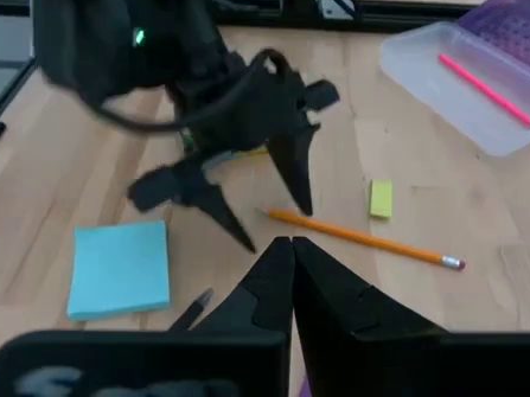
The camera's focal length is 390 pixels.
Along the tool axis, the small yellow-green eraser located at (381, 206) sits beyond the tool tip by 242 millimetres.
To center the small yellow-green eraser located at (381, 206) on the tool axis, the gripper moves 112 millimetres right and 92 millimetres down.
